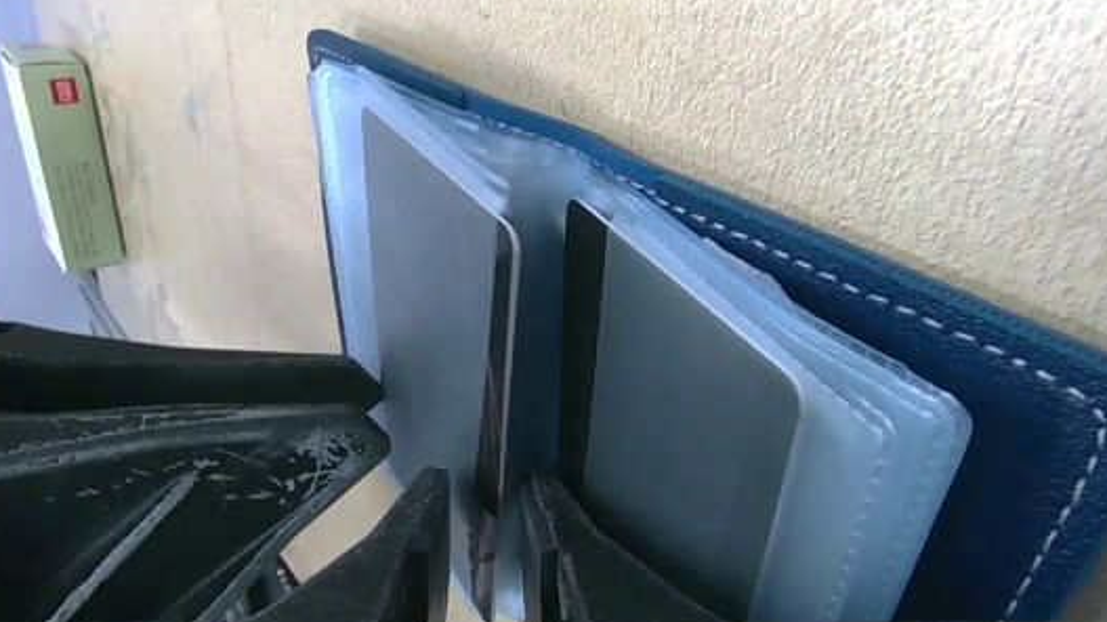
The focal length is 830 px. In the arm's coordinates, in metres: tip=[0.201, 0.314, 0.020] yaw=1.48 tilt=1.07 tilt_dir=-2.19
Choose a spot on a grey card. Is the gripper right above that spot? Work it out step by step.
Grey card: pixel (444, 246)
Spot straight below the gripper: (486, 483)
Offset right in the image ≈ -0.005 m
Offset up in the image ≈ 0.044 m
Image right, in the arm's axes = (cos(yaw), sin(yaw)) = (cos(1.48), sin(1.48)) = (0.091, 0.996)
Image up, in the arm's axes = (-sin(yaw), cos(yaw)) = (-0.996, 0.091)
Move = offset right × image right + offset up × image up = -0.005 × (0.091, 0.996) + 0.044 × (-0.996, 0.091) = (-0.044, -0.001) m
Target = tip + move = (0.201, 0.314) + (-0.044, -0.001) = (0.157, 0.313) m
Length of the move = √((-0.044)² + (-0.001)²) = 0.044 m
Lined up (within 0.02 m)? 0.044 ≥ 0.02, so no
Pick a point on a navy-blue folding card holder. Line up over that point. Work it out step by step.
Navy-blue folding card holder: pixel (1051, 478)
Spot straight below the gripper: (486, 483)
Offset right in the image ≈ 0.082 m
Offset up in the image ≈ 0.038 m
Image right, in the arm's axes = (cos(yaw), sin(yaw)) = (cos(1.48), sin(1.48)) = (0.091, 0.996)
Image up, in the arm's axes = (-sin(yaw), cos(yaw)) = (-0.996, 0.091)
Move = offset right × image right + offset up × image up = 0.082 × (0.091, 0.996) + 0.038 × (-0.996, 0.091) = (-0.030, 0.085) m
Target = tip + move = (0.201, 0.314) + (-0.030, 0.085) = (0.171, 0.399) m
Length of the move = √((-0.030)² + 0.085²) = 0.090 m
Lined up before moving (within 0.02 m)? 0.090 ≥ 0.02, so no
